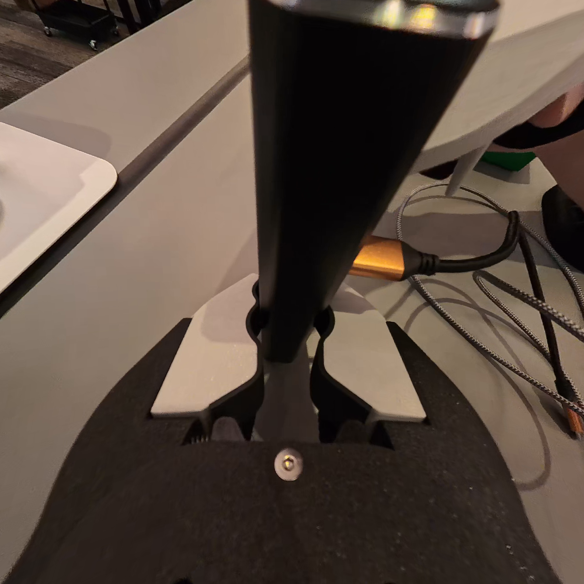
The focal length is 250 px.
1. Figure out whether the surface at [53, 29] or the surface at [437, 513] is nearer the camera. Format: JSON
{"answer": "surface at [437, 513]"}
2. Give me the difference in range between the surface at [478, 366] and the surface at [247, 305], the first being farther. (in centimetres) Format: JSON
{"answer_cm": 8.0}
3. hey which is further back, the surface at [30, 466] or the surface at [534, 583]
Format: JSON
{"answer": "surface at [30, 466]"}
4. Next, the distance between the surface at [53, 29] and the surface at [5, 177]. (in centimetres) Format: JSON
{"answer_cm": 263.2}
5. Find the distance between the surface at [5, 177] and the camera. (in centimetres) Format: JSON
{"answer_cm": 20.8}
